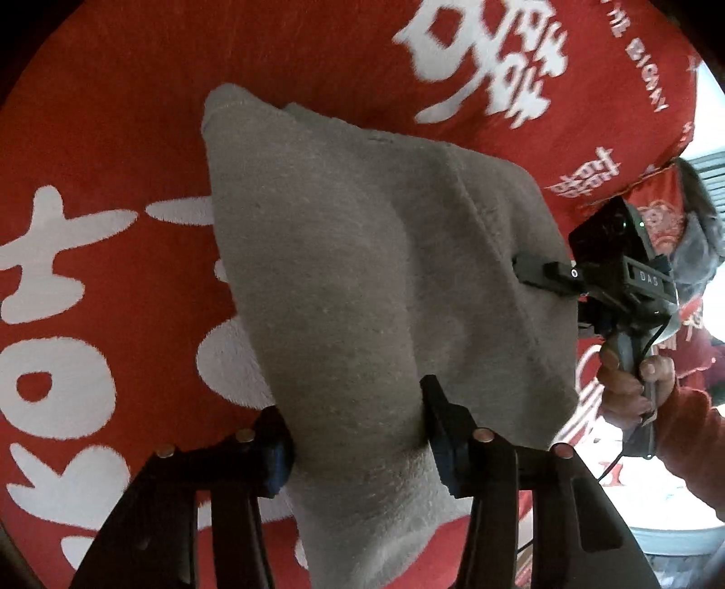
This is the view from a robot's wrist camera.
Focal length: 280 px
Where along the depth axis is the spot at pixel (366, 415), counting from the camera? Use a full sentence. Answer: The depth of the spot at pixel (366, 415) is 8.8 cm.
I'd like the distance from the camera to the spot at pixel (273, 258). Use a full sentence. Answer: The distance between the lens and the spot at pixel (273, 258) is 9.3 cm.
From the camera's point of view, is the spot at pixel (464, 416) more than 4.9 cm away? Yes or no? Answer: Yes.
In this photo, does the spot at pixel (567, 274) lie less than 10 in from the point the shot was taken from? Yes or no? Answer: Yes.
